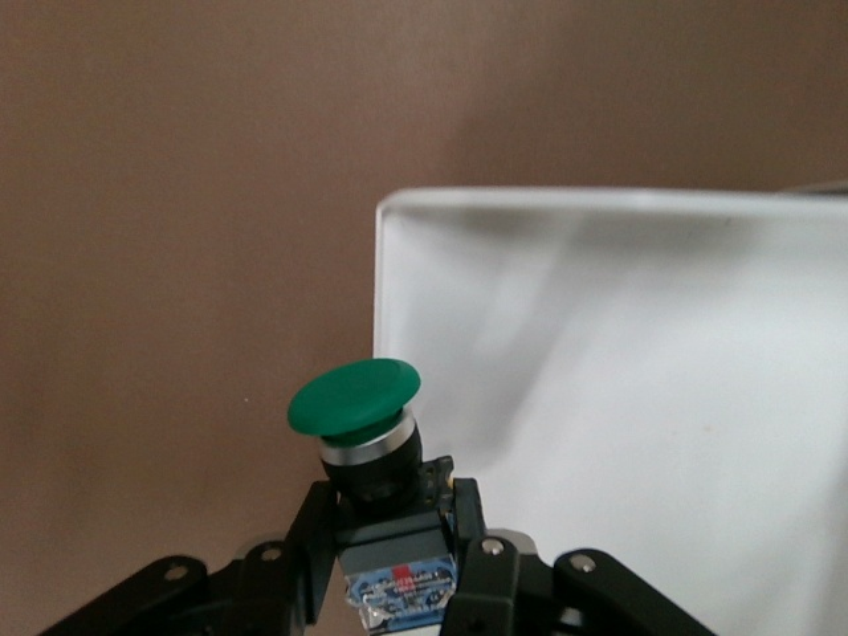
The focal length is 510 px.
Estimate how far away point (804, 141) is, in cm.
25.7
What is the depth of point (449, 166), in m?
0.260
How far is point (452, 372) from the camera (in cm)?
26.8
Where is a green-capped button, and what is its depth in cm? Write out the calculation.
Pixel: (351, 403)
Endpoints: (298, 431), (417, 372)
Apparent size = sqrt((417 - 298)^2 + (431 - 372)^2) = 133 px
Real size ≈ 3.7 cm
Depth = focal length * real size / apparent size = 510 * 3.7 / 133 = 14.2 cm
